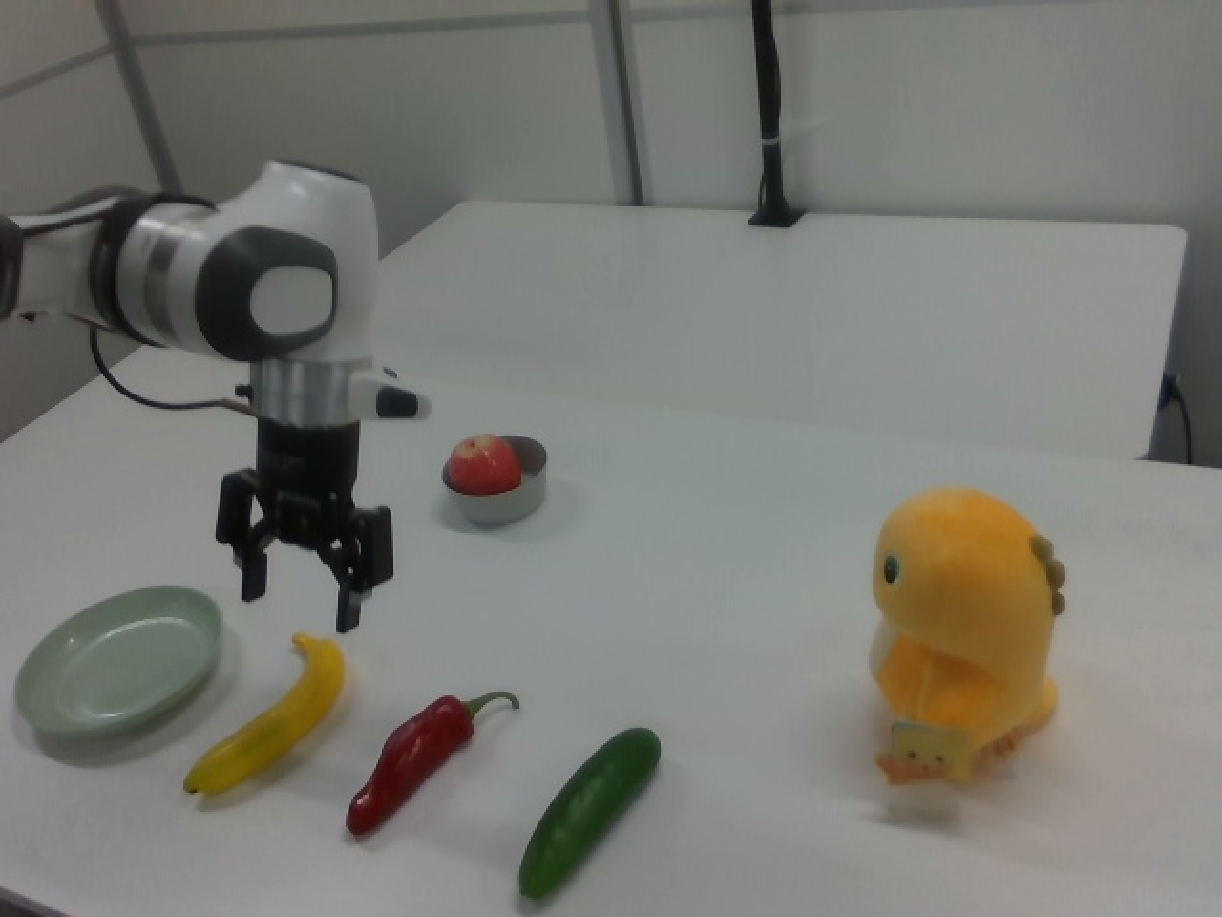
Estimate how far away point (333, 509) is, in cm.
87.6
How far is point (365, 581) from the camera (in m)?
0.875
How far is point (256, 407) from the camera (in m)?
0.845
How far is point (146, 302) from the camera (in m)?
0.743
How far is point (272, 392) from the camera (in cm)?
83.3
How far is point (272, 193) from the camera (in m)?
0.776
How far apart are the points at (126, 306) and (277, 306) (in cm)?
10.0
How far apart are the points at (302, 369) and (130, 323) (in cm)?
11.7
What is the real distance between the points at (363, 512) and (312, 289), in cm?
18.3
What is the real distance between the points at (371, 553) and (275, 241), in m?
0.246
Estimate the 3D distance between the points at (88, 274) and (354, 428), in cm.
21.4
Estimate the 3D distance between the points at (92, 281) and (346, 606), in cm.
30.0
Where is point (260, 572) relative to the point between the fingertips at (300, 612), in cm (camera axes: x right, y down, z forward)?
-3.6, -3.1, 1.2
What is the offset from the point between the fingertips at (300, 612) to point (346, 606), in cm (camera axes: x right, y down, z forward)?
4.4, -0.9, -3.1
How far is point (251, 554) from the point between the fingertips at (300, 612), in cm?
6.0
